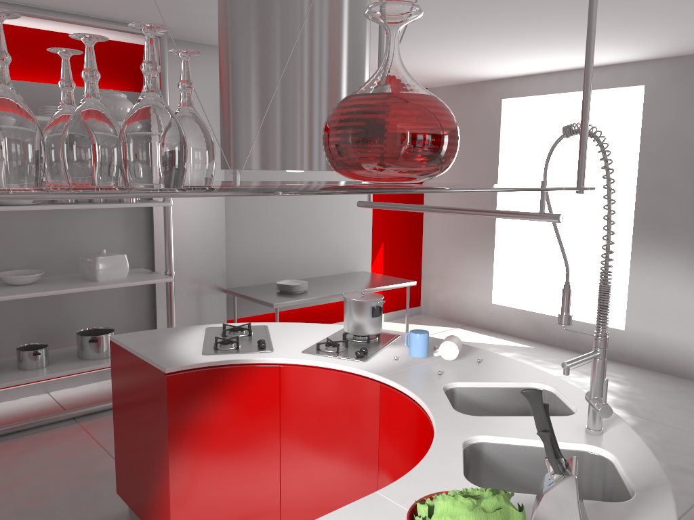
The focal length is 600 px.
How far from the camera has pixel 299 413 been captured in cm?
250

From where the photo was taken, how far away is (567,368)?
165cm

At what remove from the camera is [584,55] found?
480 cm

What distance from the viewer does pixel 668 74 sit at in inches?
191

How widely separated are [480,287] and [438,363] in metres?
4.13

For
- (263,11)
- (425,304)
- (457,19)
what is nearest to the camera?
(263,11)

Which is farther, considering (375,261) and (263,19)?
(375,261)

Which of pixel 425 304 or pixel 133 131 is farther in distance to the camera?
pixel 425 304

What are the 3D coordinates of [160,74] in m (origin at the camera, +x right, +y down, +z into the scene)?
(-1.28, -1.27, 4.12)

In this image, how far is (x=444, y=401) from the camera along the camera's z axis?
2.04 m

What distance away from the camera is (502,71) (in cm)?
560

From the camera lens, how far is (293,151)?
2326mm

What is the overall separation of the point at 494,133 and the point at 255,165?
4316mm

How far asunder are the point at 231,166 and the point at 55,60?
2613 mm

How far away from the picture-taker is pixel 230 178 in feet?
16.2

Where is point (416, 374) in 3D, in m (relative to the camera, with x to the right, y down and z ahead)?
(0.27, 0.44, 2.32)

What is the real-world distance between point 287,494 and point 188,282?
98.5 inches

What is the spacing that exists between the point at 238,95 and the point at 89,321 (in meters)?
2.65

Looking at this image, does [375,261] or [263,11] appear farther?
[375,261]

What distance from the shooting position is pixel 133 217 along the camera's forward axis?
14.5 ft

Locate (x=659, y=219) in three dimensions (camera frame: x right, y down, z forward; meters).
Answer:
(2.60, -0.34, 5.00)

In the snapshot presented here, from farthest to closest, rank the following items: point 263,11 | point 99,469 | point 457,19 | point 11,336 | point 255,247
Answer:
point 255,247
point 11,336
point 457,19
point 99,469
point 263,11

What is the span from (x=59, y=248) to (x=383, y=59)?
12.5ft
